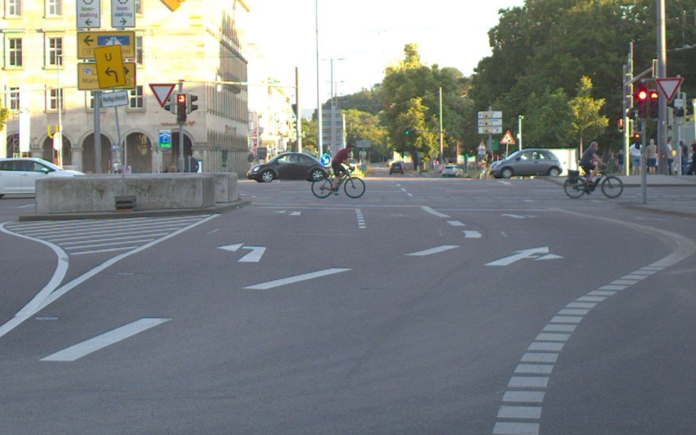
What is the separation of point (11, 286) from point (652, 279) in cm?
692

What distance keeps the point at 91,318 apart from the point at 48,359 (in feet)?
9.65

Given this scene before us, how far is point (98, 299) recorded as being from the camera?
1942 centimetres

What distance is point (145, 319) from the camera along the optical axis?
57.9ft

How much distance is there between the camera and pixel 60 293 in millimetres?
20223

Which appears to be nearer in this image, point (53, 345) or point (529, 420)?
point (529, 420)

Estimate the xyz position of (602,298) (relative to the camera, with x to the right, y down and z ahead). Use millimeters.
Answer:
(2477, 786, 20005)

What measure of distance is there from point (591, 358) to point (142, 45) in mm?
36221

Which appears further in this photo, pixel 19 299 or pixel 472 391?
pixel 19 299

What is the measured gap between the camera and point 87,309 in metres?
18.3

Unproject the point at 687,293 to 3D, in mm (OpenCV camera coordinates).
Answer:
(3448, 770, 20820)

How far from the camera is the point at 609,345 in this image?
52.7ft

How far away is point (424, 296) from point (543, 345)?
4.19 metres

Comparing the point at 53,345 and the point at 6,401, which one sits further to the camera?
the point at 53,345

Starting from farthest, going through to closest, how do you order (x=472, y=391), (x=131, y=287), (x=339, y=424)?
(x=131, y=287)
(x=472, y=391)
(x=339, y=424)

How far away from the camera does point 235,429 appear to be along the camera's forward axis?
458 inches

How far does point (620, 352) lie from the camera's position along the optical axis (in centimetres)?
1558

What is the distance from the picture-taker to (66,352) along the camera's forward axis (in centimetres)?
1535

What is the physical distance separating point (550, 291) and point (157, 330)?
5509 mm

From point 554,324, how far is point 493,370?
3.22m

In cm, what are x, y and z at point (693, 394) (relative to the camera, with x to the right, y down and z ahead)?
(225, 114, 1336)

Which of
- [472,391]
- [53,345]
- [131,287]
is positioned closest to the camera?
[472,391]

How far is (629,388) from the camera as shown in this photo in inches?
539
